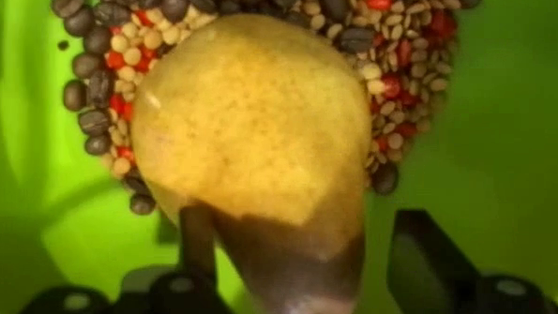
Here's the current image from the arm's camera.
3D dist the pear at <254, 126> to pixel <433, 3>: 9 centimeters
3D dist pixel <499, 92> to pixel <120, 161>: 12 centimeters
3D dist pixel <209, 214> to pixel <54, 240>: 7 centimeters
